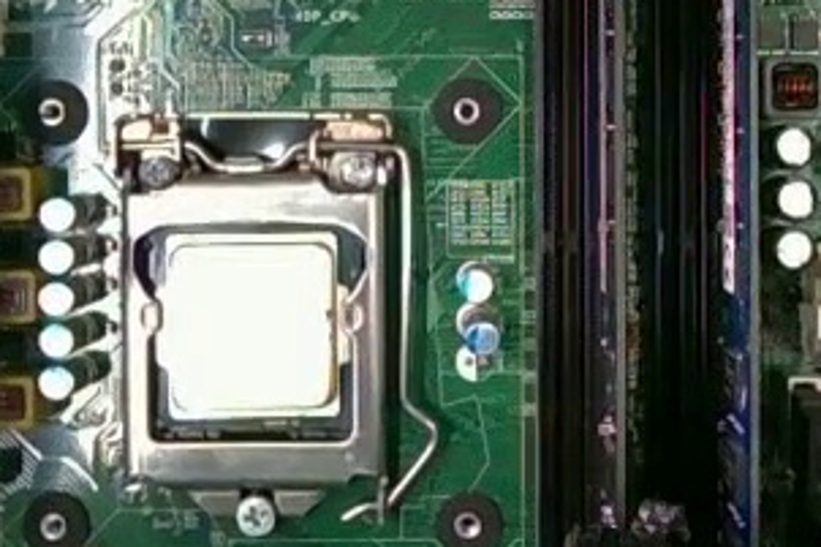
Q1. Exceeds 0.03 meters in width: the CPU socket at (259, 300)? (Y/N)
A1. Y

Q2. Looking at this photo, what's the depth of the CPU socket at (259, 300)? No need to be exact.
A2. 0.19 meters

